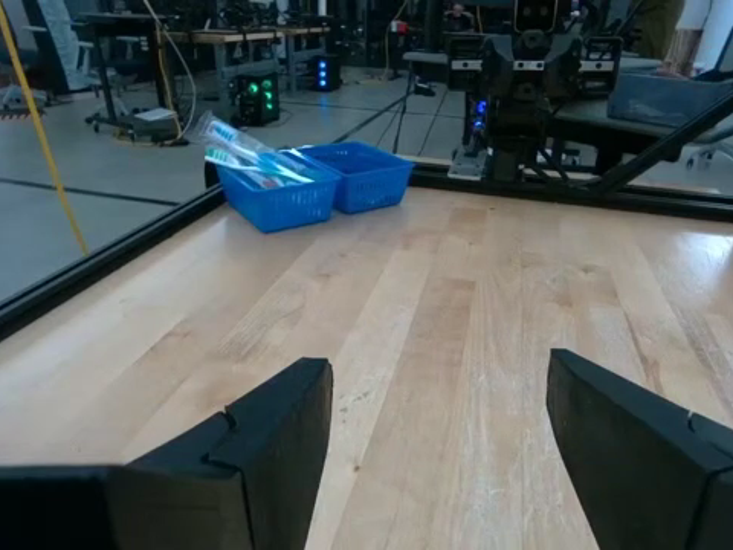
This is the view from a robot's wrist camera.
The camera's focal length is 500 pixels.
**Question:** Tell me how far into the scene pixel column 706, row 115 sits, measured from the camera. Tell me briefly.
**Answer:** Measured from the camera, pixel column 706, row 115 is 624 mm away.

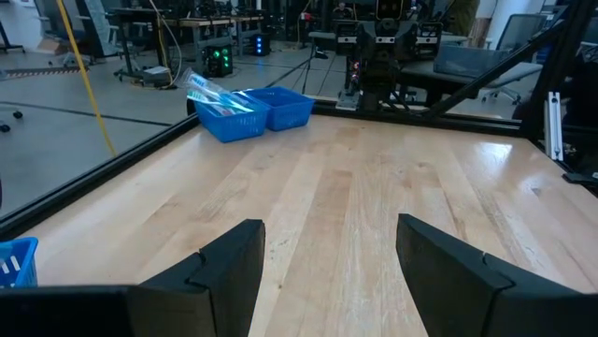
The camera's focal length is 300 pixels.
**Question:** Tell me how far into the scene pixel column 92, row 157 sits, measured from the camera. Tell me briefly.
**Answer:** Measured from the camera, pixel column 92, row 157 is 2188 mm away.

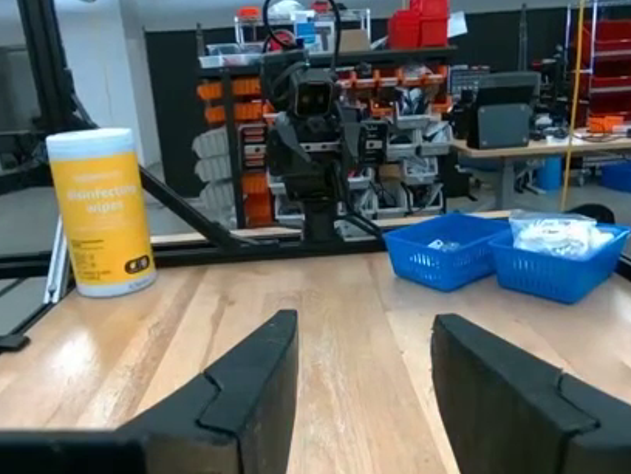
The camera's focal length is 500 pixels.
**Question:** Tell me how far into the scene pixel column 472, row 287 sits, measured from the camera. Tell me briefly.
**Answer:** Measured from the camera, pixel column 472, row 287 is 612 mm away.

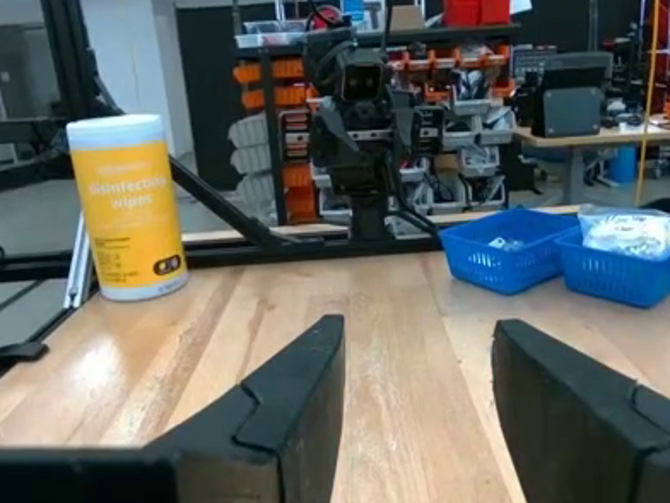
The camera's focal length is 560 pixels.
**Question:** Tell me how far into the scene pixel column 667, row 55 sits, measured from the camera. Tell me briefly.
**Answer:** Measured from the camera, pixel column 667, row 55 is 3356 mm away.

